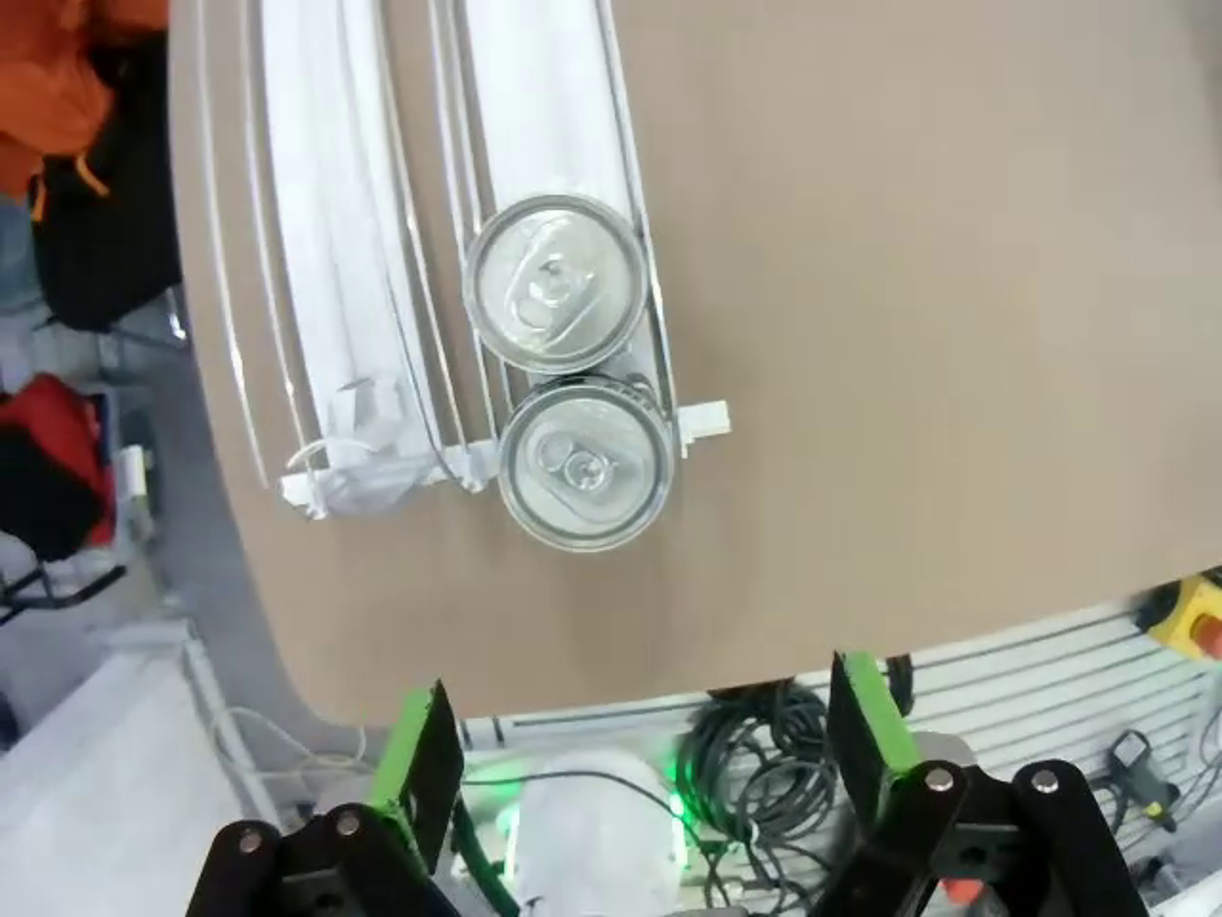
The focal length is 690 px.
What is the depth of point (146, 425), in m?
1.29
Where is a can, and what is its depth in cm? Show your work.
Position in the image: (558, 268)
Endpoints: (464, 284), (646, 284)
Size in the image = 646 − 464 = 182 px
True size ≈ 5.5 cm
Depth = focal length × true size ÷ size in the image = 690 × 5.5 ÷ 182 = 20.9 cm
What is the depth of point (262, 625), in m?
1.42
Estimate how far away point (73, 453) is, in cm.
105.7
